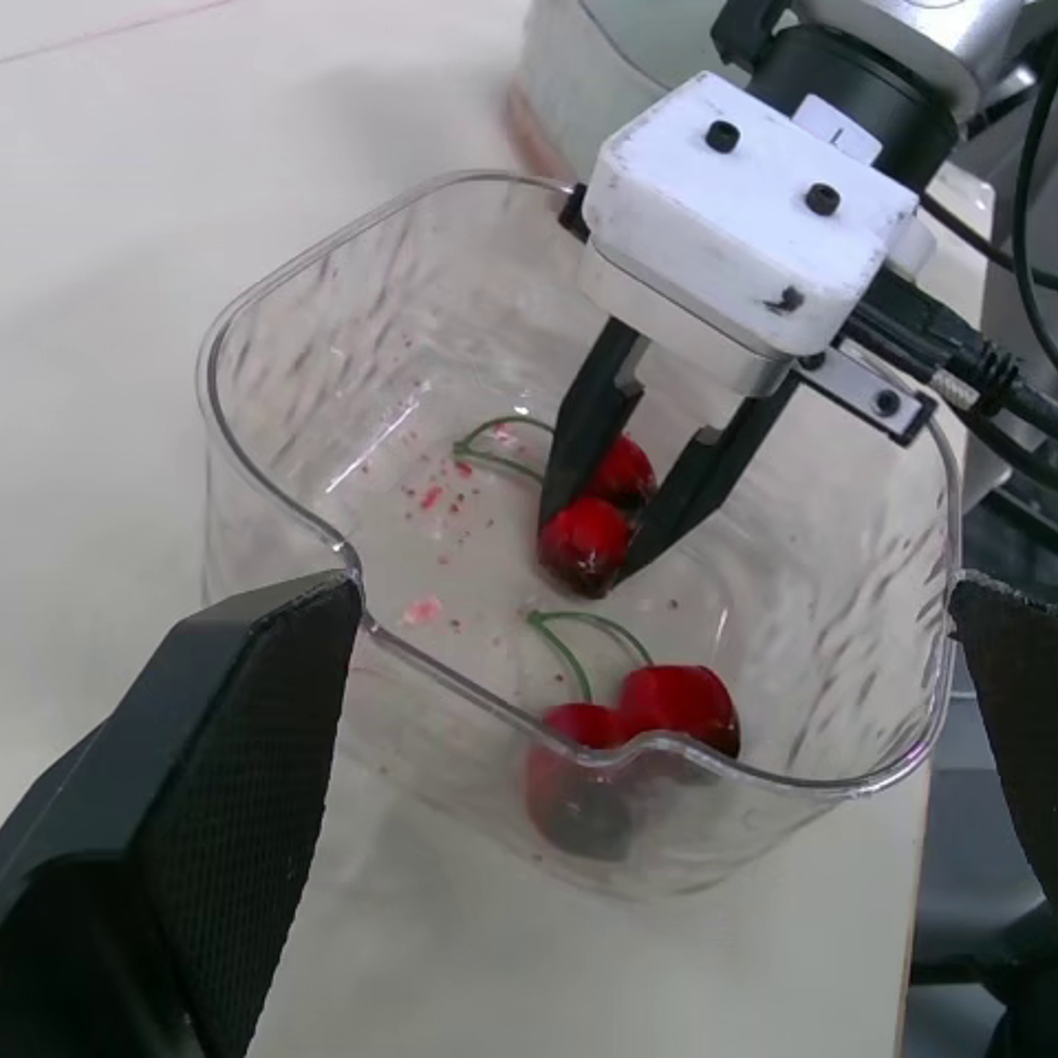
the plucked red cherry near <585, 538>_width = 23 mm
camera-to-plucked red cherry near <585, 538> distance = 234 mm
